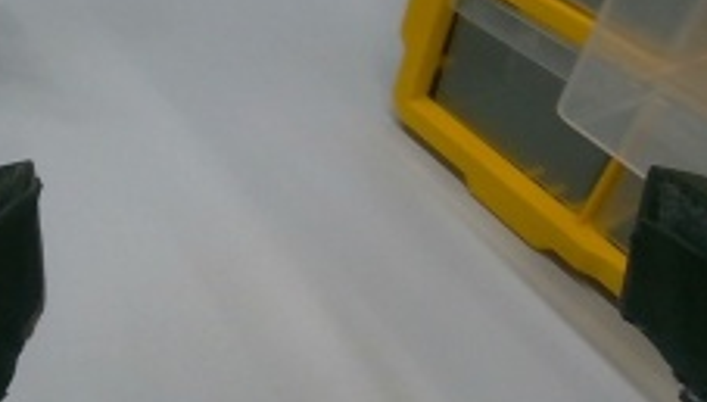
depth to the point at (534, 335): 34 centimeters.
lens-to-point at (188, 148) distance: 38 centimeters.
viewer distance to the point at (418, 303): 33 centimeters.
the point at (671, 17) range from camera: 21 centimeters.
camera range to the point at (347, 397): 29 centimeters.
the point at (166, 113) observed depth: 40 centimeters.
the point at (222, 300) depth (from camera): 31 centimeters.
